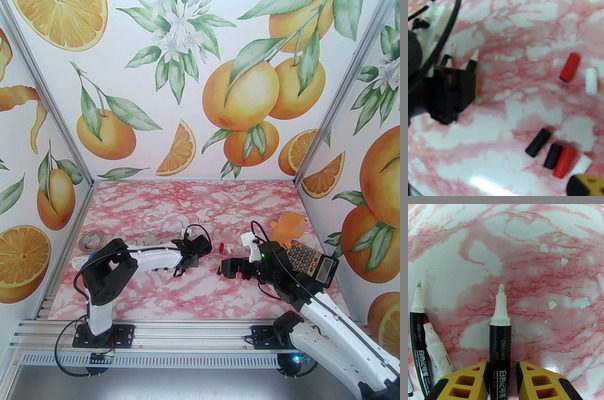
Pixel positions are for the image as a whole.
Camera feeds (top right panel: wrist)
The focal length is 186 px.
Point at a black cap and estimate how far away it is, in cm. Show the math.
Pixel: (538, 142)
Endpoints: (528, 155), (547, 130)
Size in the image = √((547 − 528)² + (155 − 130)²) = 31 px
Real size ≈ 3.8 cm
Distance from the camera = focal length × real size / size in the image = 186 × 3.8 / 31 = 22.8 cm
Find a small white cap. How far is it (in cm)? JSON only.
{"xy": [591, 80], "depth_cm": 19.6}
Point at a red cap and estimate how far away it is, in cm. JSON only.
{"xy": [564, 161], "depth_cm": 18.9}
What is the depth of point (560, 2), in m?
0.26
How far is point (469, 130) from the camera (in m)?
0.29
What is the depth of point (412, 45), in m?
0.13
